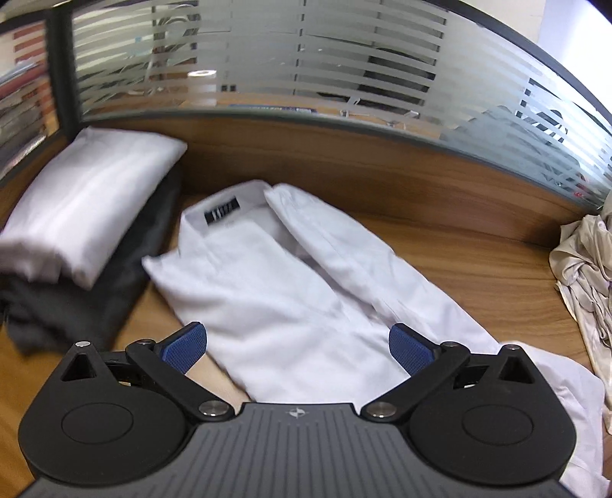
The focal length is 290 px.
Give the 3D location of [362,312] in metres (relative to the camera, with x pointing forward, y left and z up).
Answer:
(0.274, -0.060, -0.054)

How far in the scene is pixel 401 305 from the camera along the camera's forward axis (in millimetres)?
277

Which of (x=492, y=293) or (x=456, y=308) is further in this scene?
(x=492, y=293)

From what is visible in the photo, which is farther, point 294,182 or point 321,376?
point 294,182

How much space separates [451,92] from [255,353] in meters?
0.39

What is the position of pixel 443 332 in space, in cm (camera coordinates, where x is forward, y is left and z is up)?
(26.0, -14.5, -7.7)

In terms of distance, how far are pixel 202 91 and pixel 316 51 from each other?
0.16m

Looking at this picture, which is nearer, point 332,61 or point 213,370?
point 213,370

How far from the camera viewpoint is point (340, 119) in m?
0.34

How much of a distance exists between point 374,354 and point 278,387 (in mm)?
90

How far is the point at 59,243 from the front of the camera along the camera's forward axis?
0.617 feet

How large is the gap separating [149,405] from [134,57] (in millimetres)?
420

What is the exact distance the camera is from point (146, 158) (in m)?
0.30

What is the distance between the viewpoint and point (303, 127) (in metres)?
0.34

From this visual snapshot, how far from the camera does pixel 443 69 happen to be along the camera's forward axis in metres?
0.28

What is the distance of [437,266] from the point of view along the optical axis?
38.1 centimetres

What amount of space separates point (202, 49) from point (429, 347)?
386 millimetres

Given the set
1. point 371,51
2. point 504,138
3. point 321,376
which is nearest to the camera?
point 321,376

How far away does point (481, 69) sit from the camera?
26.2 cm

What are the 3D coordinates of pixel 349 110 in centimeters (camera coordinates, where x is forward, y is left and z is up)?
(33.3, -6.2, 18.9)

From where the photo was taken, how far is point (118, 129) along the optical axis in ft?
1.07

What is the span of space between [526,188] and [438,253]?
217 millimetres

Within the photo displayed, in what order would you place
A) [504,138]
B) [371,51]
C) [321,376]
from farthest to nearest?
[504,138] > [371,51] > [321,376]
